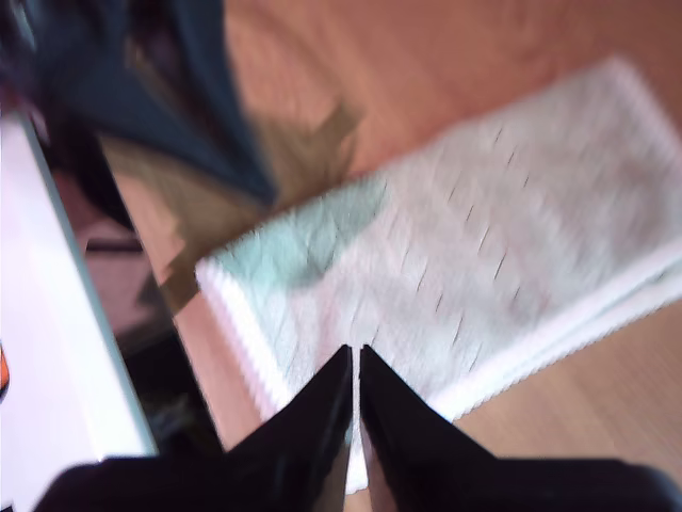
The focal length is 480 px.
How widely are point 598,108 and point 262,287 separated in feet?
0.797

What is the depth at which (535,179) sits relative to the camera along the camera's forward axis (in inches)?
11.51

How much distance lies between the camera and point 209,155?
17.4cm

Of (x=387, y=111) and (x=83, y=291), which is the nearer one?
(x=83, y=291)

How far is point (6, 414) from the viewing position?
0.230 meters

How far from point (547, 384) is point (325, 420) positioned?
19.7 centimetres

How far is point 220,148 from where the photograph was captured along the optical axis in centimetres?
17.8

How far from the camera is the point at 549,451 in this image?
0.786ft

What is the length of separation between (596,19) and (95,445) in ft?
1.334

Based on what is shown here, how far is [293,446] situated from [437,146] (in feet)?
0.803

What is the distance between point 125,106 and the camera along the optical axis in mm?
148

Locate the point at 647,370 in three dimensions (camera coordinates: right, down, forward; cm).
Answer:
(15.8, 5.9, 25.6)

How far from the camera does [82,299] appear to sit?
10.16 inches

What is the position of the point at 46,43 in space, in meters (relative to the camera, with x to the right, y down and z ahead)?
(-0.086, -0.061, 0.137)

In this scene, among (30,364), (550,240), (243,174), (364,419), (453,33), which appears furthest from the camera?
(453,33)

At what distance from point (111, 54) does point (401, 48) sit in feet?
0.741

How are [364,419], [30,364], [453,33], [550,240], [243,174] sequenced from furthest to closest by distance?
[453,33]
[550,240]
[30,364]
[243,174]
[364,419]

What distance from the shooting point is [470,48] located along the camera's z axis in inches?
12.88

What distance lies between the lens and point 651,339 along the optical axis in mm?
262

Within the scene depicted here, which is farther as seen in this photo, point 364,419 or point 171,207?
point 171,207

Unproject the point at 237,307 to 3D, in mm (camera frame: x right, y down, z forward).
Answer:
(-59, 26, 255)

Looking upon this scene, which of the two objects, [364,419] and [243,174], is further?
[243,174]

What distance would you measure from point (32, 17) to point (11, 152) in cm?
18.3
